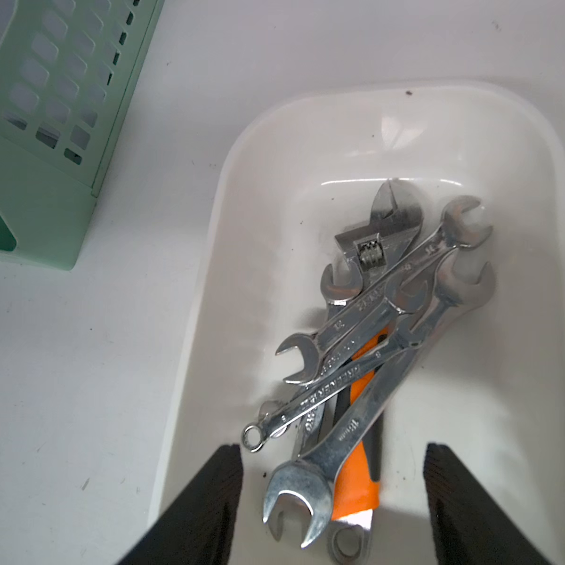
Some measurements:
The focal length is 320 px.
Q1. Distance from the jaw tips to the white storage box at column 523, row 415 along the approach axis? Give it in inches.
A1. 2.2 in

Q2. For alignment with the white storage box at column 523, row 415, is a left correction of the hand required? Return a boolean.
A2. false

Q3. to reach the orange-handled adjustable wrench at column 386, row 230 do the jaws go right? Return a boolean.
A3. true

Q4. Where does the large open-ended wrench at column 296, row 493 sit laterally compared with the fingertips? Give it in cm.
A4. 1.7 cm left

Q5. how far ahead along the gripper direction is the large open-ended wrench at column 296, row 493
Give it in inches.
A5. 1.5 in

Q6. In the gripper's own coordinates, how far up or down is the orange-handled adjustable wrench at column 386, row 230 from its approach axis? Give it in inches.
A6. 1.0 in up

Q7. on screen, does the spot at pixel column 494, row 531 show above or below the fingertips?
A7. below

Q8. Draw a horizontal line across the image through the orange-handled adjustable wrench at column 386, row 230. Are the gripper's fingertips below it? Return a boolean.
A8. true

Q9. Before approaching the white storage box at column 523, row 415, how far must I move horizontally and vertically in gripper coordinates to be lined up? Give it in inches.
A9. 3.9 in right and 1.7 in down

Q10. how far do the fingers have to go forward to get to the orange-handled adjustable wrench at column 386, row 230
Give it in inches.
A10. 5.1 in

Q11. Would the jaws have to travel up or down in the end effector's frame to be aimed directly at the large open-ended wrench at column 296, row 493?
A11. down

